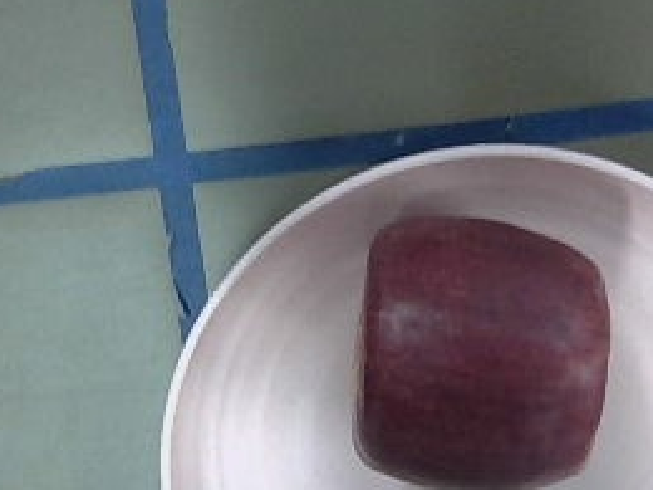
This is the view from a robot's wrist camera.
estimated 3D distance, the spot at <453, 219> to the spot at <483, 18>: 67 mm
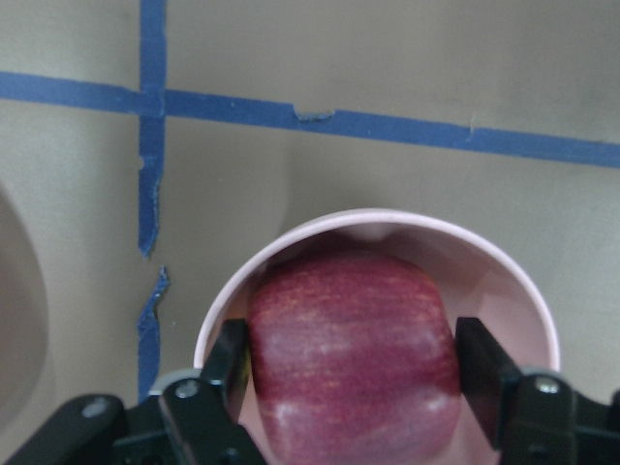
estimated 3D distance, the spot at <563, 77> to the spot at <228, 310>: 160 mm
